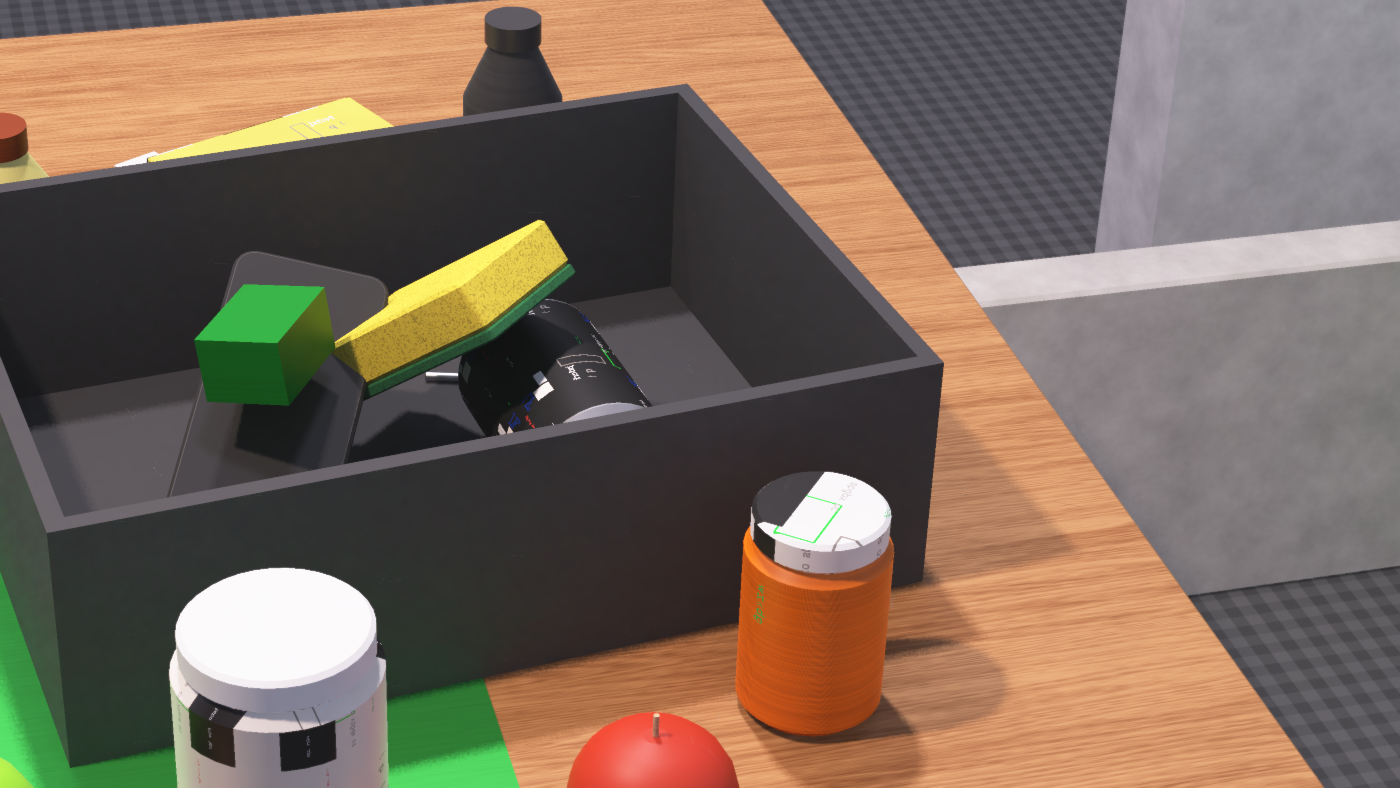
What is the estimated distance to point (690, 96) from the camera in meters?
1.489

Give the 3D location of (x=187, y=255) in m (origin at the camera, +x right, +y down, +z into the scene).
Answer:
(-0.257, -0.069, 1.427)

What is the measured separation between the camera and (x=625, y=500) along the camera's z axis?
123.8cm

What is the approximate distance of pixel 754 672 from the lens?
122.2 centimetres

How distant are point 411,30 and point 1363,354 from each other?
1.238 metres

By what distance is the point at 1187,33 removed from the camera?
304.3 centimetres

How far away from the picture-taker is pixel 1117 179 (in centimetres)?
324.7

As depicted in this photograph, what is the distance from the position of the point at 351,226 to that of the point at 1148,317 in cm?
132.3

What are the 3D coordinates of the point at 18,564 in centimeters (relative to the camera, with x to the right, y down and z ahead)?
(-29.7, 7.4, 123.9)

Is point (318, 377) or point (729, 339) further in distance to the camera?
point (729, 339)

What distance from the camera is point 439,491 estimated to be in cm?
119.6

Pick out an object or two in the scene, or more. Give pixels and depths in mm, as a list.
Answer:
- sponge (456, 309): 1300 mm
- block (265, 344): 1280 mm

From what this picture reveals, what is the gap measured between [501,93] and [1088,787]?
1.668 feet

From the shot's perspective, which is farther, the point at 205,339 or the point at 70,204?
the point at 70,204

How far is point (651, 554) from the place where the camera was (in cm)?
125.9

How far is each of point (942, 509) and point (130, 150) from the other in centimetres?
57.2

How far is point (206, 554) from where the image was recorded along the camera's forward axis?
3.825ft

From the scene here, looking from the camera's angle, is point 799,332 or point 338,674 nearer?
point 338,674
